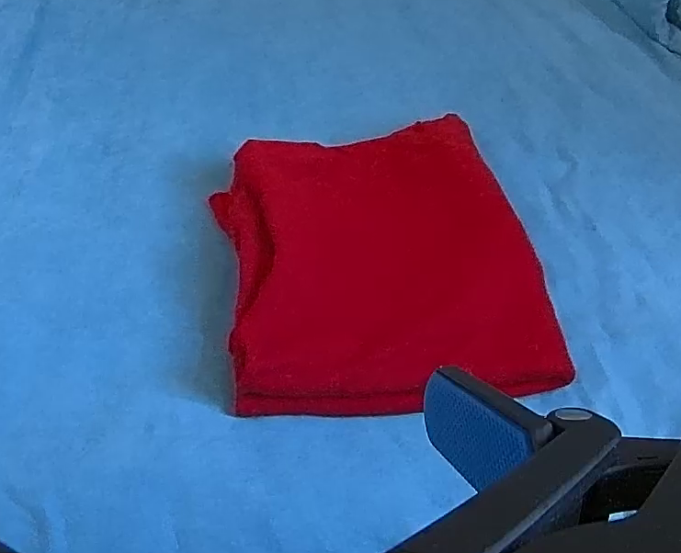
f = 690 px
Not the pixel distance, the real one: how far is the spot at column 518, row 361 from the blue bedsheet at column 28, row 132? 48.7 centimetres
Not the pixel distance, the real one: how far is the spot at column 262, row 265 from the spot at column 572, row 379? 22.7 centimetres
Not the pixel distance, the real one: how far is the spot at column 400, row 187 from the spot at column 44, row 396? 31.1 centimetres
Not the pixel distance, the real one: how far is the spot at column 165, row 476 from the spot at column 333, row 241? 20.2 centimetres
what depth is the blue bedsheet at column 28, row 132 at 59.6 centimetres
Looking at this photo, is the spot at column 262, row 265 or the spot at column 44, row 396 farther from where the picture was taken? the spot at column 262, row 265
